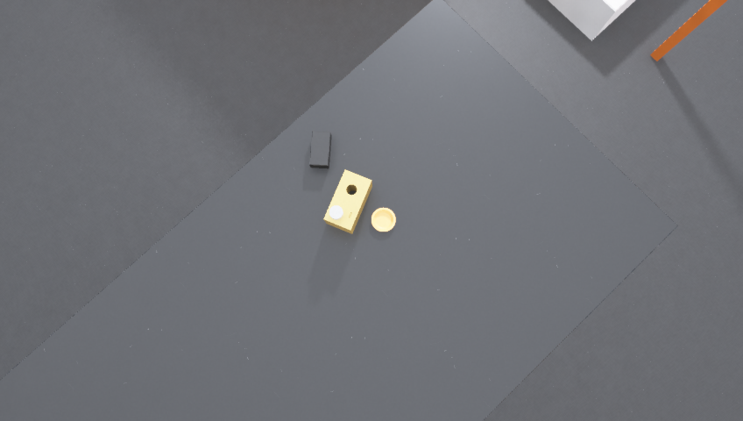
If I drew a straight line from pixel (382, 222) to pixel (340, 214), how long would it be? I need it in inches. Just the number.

4.6

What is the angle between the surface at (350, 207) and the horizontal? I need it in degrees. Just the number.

0

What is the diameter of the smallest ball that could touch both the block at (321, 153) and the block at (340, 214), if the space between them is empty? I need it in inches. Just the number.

1.7

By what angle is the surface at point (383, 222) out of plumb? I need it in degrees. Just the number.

88

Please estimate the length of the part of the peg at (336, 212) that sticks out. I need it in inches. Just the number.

0.7

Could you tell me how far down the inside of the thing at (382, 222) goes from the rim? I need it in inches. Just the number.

0.3

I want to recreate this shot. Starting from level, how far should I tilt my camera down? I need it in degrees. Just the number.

80

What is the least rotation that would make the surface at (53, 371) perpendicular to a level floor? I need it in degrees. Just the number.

90

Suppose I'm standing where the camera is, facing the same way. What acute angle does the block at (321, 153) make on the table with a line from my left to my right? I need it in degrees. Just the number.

86

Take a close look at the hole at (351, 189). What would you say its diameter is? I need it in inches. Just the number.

0.9

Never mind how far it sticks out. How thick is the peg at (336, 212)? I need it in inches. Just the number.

1.1

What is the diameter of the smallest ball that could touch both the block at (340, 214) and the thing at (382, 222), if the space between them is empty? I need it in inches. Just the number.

1.0

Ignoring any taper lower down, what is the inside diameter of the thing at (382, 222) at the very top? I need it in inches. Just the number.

1.7

